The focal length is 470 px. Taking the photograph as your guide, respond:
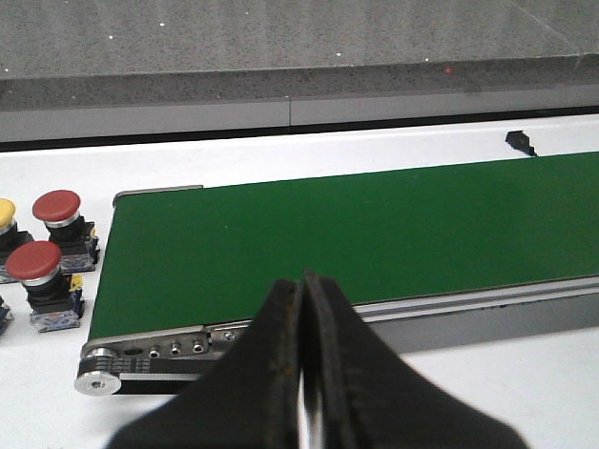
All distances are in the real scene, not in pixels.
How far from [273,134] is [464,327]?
1.145 ft

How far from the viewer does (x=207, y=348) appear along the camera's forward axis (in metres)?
0.326

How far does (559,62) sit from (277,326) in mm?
642

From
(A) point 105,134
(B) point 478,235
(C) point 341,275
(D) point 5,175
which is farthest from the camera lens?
(A) point 105,134

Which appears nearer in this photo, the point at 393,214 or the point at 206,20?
the point at 393,214

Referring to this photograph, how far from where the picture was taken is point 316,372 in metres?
0.101

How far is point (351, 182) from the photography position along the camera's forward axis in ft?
1.436

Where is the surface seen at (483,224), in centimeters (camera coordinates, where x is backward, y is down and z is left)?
(-39.9, 0.0, -15.6)

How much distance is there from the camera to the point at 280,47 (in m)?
0.592

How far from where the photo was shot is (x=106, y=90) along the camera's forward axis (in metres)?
0.544

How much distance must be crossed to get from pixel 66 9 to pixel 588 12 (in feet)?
2.584

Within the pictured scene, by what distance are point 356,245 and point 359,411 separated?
31.7 centimetres

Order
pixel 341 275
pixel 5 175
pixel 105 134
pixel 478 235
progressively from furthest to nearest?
pixel 105 134
pixel 5 175
pixel 478 235
pixel 341 275

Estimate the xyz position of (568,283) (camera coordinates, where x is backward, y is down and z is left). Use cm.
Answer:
(-35.8, 4.4, -20.3)

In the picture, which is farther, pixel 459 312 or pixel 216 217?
pixel 216 217

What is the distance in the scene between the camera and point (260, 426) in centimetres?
6.0

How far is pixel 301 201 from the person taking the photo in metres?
0.418

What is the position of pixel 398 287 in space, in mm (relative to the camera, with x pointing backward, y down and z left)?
(-349, 46, -73)

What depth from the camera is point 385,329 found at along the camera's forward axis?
0.382 metres

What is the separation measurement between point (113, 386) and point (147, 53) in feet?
1.357

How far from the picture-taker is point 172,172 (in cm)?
55.6

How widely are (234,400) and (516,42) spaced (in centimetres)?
67.6

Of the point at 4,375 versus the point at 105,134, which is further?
the point at 105,134
